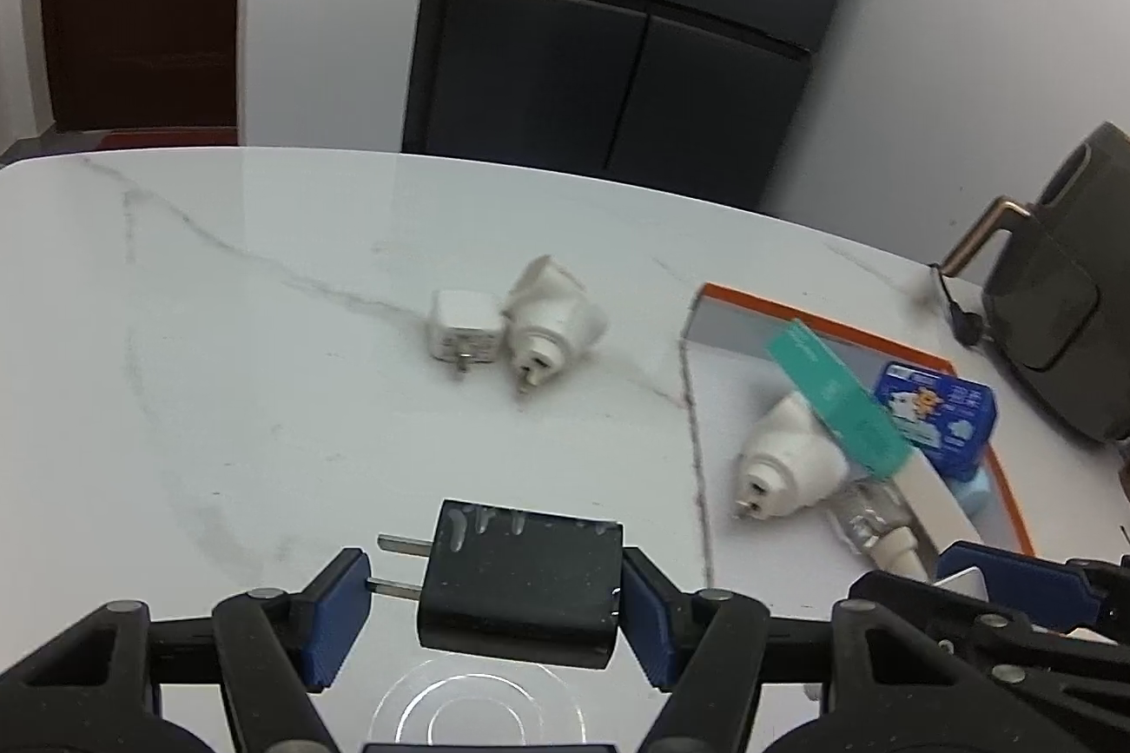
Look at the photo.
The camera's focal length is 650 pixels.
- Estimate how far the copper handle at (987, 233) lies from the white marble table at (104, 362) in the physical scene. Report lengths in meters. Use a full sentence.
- The estimated distance from the copper handle at (987, 233) to the white marble table at (104, 362) is 0.786 meters.
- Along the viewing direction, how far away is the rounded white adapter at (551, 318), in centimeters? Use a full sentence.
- Relative to the camera, the rounded white adapter at (551, 318) sits at a depth of 36.2 centimeters.
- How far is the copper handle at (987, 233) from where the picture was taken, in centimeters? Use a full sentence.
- From the lens, the copper handle at (987, 233) is about 51.4 centimeters away.
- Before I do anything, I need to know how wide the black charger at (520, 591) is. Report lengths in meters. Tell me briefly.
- The black charger at (520, 591) has a width of 0.042 meters.
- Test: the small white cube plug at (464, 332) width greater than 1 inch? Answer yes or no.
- Yes.
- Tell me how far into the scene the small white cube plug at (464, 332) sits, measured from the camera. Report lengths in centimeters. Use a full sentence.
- Seen from the camera, the small white cube plug at (464, 332) lies at a depth of 36.5 centimeters.
